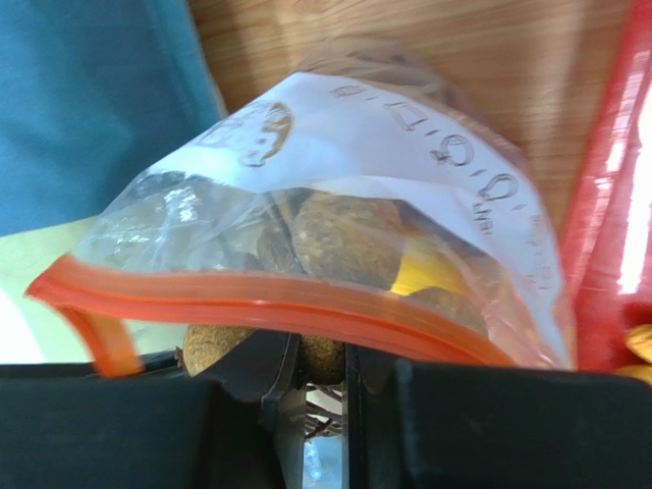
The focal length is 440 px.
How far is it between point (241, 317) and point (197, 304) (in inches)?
0.40

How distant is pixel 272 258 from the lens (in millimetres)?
105

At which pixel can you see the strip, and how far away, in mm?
(252, 297), 93 mm

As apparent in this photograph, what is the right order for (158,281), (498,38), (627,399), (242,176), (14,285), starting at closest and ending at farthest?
(627,399)
(158,281)
(242,176)
(498,38)
(14,285)

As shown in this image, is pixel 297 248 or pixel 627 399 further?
pixel 297 248

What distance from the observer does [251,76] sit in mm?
314

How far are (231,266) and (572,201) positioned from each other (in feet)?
0.761

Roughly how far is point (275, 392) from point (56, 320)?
254mm

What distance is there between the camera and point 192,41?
9.87 inches

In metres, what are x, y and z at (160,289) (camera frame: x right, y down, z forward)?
(-0.037, 0.010, 0.098)

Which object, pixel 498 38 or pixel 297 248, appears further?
pixel 498 38

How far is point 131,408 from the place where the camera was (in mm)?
33

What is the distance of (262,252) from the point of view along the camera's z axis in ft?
0.346

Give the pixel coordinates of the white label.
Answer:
(383, 133)

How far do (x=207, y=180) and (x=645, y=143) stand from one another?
0.230 m

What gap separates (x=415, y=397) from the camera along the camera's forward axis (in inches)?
1.39

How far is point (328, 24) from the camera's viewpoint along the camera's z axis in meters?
0.276

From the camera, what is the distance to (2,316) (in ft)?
0.920

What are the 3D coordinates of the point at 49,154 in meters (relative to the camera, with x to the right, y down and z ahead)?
(-0.146, -0.048, 0.230)
